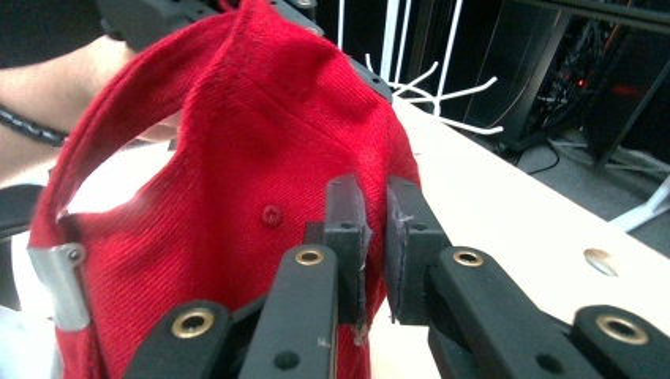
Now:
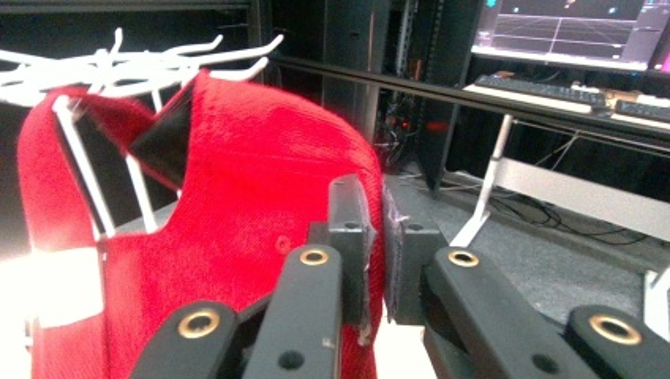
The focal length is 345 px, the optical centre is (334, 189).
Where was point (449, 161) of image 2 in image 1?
[629, 137]
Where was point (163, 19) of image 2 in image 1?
out of view
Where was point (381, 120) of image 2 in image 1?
[555, 69]
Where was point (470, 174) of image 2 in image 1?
[651, 157]
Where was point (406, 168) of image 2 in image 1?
[565, 134]
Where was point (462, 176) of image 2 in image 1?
[639, 157]
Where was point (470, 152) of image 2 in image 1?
[664, 129]
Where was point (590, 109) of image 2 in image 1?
out of view
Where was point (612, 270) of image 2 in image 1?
out of view
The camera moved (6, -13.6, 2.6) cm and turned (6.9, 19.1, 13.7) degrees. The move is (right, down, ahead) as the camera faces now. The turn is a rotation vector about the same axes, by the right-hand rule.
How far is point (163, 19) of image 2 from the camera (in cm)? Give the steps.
Same point in image 1: out of view, so can't triangulate
Depth ≈ 117.1 cm
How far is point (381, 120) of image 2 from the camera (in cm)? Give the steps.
Same point in image 1: (555, 69)
Lens distortion: small
Corrected for the turn = (555, 69) rotated by (-6.9, -19.1, -13.7) degrees = (390, 97)
Shift in y = 97 - 120 = -23 px
Pixels from centre = 97 - 189 = -92 px
Depth = (focal length * move down - pixels from centre * move ahead) / shift = (345 * (-13.6) - (-92) * 2.6) / (-23) = (-4692 - (-239.2)) / (-23) = -4452.8 / (-23) = 193.6 cm
